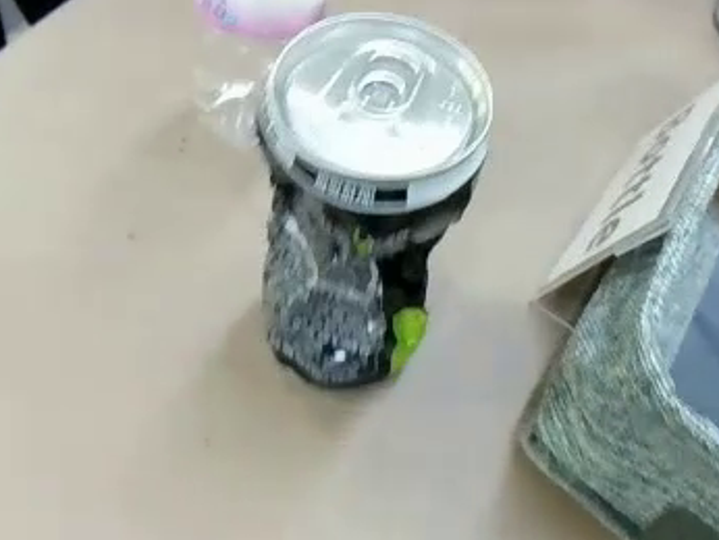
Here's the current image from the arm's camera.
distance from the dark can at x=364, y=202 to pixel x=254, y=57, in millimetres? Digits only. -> 132
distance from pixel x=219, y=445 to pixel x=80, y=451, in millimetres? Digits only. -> 51
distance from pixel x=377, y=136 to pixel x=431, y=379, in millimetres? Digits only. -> 131
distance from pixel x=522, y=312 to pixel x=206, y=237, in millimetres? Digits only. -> 133
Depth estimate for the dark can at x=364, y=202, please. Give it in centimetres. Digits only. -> 16.9
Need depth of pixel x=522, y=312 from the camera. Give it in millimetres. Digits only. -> 302
